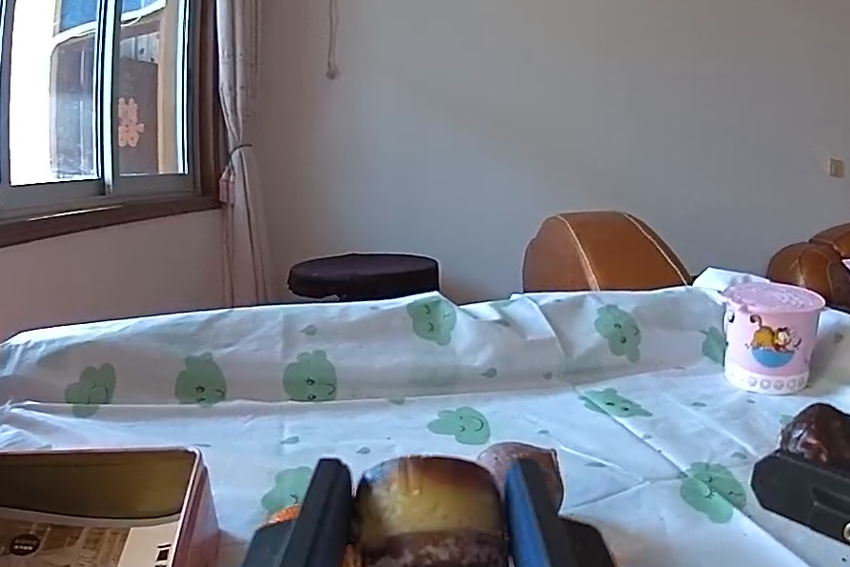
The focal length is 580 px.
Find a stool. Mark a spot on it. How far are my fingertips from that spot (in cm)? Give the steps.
Where the fingertips would meet: pixel (425, 480), depth: about 13.1 cm
Stool: pixel (355, 275), depth: about 214.3 cm
Ahead = object depth - fingertip depth = 214.3 - 13.1 = 201.2 cm
Right of the fingertips: about -26.0 cm
Down from the fingertips: about -22.8 cm
Distance = sqrt(ahead^2 + right^2 + down^2) = sqrt(201.2^2 + (-26.0)^2 + (-22.8)^2) = 204.2 cm
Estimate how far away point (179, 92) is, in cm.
211.1
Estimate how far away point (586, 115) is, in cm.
243.8
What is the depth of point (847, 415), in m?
0.148
